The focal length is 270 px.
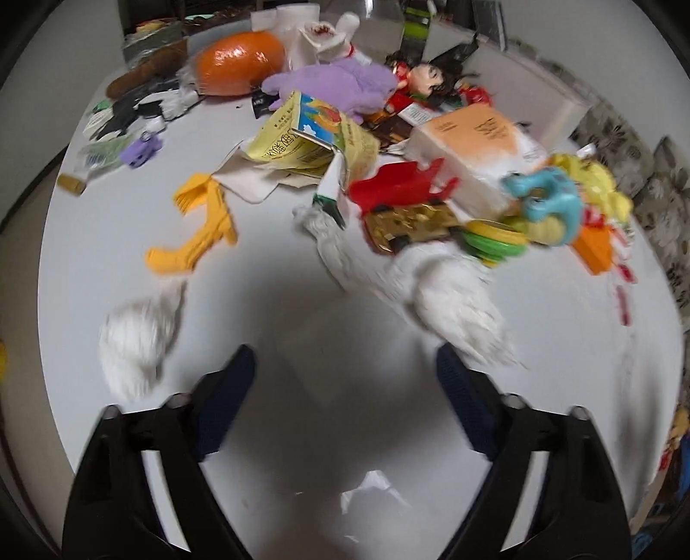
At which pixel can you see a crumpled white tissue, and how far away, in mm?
(134, 340), 96 mm

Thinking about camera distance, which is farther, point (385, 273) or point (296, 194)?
point (296, 194)

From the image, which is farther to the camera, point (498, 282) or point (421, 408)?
point (498, 282)

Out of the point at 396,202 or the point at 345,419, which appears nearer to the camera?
the point at 345,419

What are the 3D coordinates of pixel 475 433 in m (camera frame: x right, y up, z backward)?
(0.041, -0.049, -0.067)

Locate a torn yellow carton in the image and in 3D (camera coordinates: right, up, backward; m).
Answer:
(311, 138), at (-0.019, 0.072, -0.122)

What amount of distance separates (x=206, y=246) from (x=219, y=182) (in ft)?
0.17

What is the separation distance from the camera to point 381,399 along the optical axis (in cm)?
12.6

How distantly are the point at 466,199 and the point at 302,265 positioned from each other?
127mm

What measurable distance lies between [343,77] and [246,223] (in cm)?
14.1

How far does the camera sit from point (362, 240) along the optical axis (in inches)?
6.43

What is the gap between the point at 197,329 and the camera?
0.13 meters

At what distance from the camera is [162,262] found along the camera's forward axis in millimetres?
131

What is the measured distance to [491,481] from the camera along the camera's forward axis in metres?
0.04

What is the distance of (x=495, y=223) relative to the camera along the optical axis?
0.16 m

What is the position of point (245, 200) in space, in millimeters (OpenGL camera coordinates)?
(-70, 55, -168)

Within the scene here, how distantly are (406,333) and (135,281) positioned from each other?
0.579ft

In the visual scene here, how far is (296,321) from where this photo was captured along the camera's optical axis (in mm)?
139

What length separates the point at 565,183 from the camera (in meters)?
0.13
